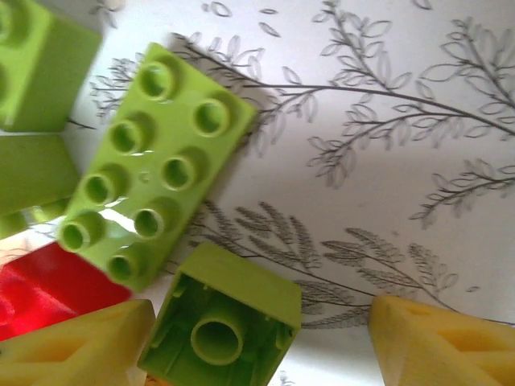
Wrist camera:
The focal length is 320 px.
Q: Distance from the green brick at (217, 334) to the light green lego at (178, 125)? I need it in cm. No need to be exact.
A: Somewhere around 6 centimeters.
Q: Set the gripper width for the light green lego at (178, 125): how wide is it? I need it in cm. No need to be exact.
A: 3 centimeters
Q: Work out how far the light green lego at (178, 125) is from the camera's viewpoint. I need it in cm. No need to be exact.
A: The camera is 8 centimeters from the light green lego at (178, 125).
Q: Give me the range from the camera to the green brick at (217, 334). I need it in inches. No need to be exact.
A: It's about 3 inches away.
